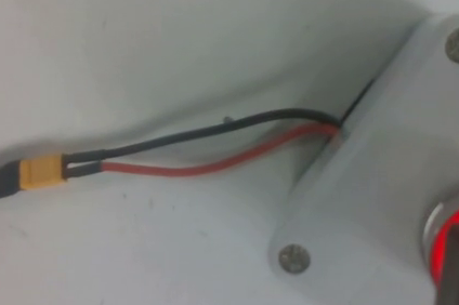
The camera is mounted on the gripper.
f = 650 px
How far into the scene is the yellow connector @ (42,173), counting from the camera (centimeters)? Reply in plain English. The z-distance from the camera to the yellow connector @ (42,173) is 22.8 cm.
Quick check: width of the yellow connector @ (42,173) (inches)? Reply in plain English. The yellow connector @ (42,173) is roughly 0.4 in across.
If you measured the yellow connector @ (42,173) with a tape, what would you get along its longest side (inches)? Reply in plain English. The real-world length of the yellow connector @ (42,173) comes to approximately 0.6 in.
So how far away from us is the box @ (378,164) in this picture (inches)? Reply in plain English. The z-distance from the camera to the box @ (378,164) is 5.7 in.
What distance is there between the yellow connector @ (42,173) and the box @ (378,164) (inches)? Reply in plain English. The box @ (378,164) lies at a distance from the yellow connector @ (42,173) of about 5.1 in.
